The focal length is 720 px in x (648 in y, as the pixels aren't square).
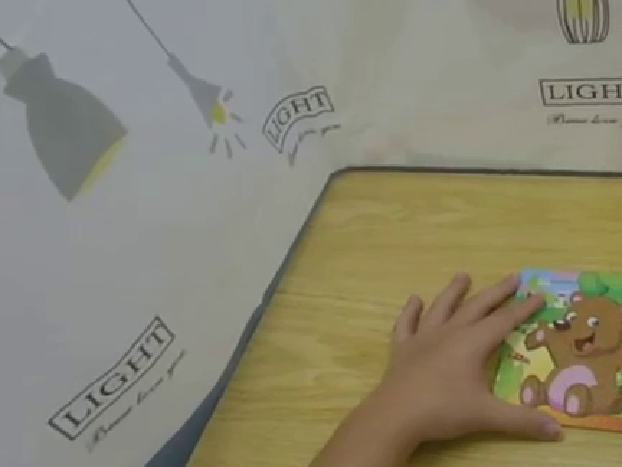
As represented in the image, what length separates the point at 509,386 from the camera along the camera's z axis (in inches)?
21.30

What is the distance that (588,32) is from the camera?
20.87 inches

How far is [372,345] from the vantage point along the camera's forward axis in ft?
2.016

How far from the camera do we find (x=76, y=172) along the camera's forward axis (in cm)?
44.9

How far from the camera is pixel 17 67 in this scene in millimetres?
416

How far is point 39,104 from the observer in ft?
1.398

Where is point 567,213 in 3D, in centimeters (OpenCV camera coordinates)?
(22.8, -1.8, 62.6)

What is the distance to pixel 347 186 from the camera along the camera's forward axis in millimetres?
762

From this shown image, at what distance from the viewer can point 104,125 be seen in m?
0.460

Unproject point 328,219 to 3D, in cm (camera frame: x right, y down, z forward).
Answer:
(1.9, -1.6, 74.4)

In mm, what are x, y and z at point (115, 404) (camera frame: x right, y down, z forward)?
(-120, 123, 543)

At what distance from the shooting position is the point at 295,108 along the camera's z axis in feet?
2.283
